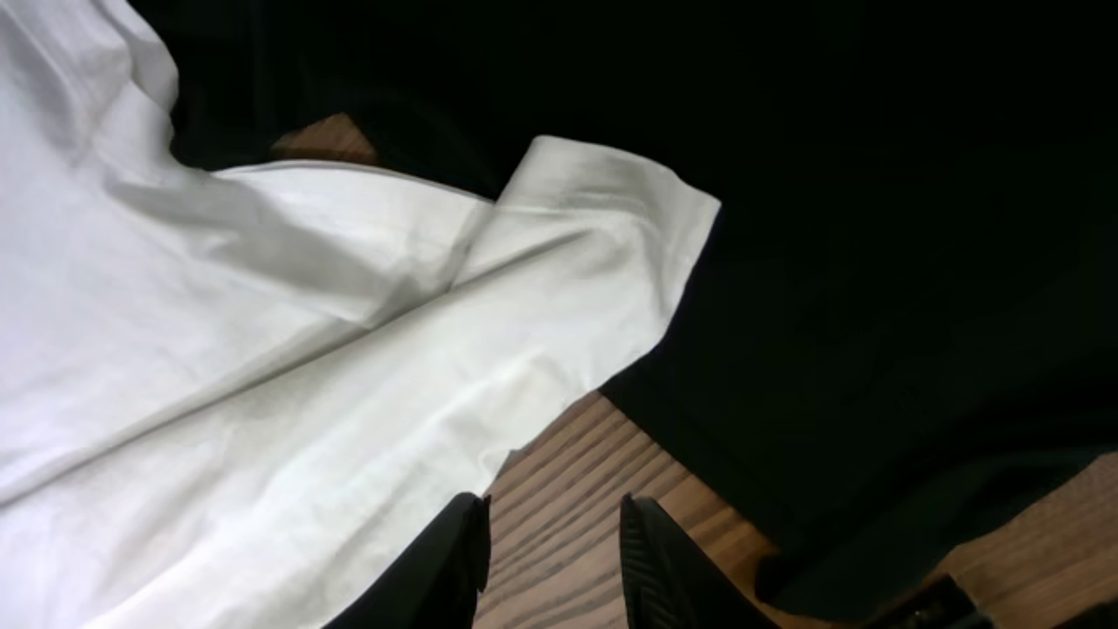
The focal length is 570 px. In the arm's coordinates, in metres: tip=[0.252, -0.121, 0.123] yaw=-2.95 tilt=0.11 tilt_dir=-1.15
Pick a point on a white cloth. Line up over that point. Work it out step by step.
White cloth: at (301, 331)
Going straight down, the gripper lands at: (564, 302)
Error right in the picture ≈ -0.110 m
Error up in the picture ≈ -0.018 m
Picture right, in the arm's axes = (cos(yaw), sin(yaw)) = (cos(-2.95), sin(-2.95)) = (-0.982, -0.190)
Picture up, in the arm's axes = (-sin(yaw), cos(yaw)) = (0.190, -0.982)
Move = error right × picture right + error up × picture up = -0.110 × (-0.982, -0.190) + (-0.018) × (0.190, -0.982) = (0.105, 0.039) m
Goal = tip + move = (0.252, -0.121) + (0.105, 0.039) = (0.357, -0.082) m
Distance to move = √(0.105² + 0.039²) = 0.112 m
Lined up already (within 0.02 m)? 0.112 ≥ 0.02, so no
